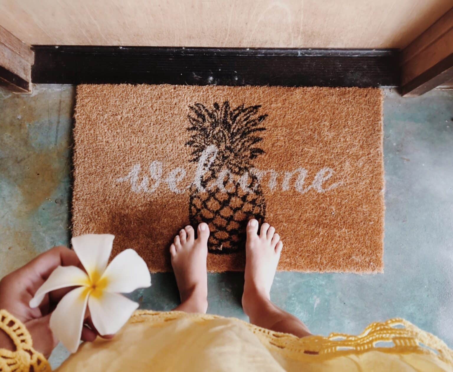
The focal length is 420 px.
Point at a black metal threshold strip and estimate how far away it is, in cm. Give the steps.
Pixel: (213, 67)
Edge pixels: (34, 64), (398, 70)
Size in the image = √((398 - 34)² + (70 - 64)²) = 364 px
Real size ≈ 88.8 cm
Depth = focal length × real size / size in the image = 420 × 88.8 / 364 = 102.5 cm
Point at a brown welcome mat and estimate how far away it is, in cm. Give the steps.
Pixel: (233, 170)
Edge pixels: (75, 157), (382, 184)
Size in the image = √((382 - 75)² + (184 - 157)²) = 308 px
Real size ≈ 75.0 cm
Depth = focal length × real size / size in the image = 420 × 75.0 / 308 = 102.3 cm
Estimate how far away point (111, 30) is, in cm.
95.5
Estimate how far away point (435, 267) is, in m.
1.02
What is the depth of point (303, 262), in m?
1.02
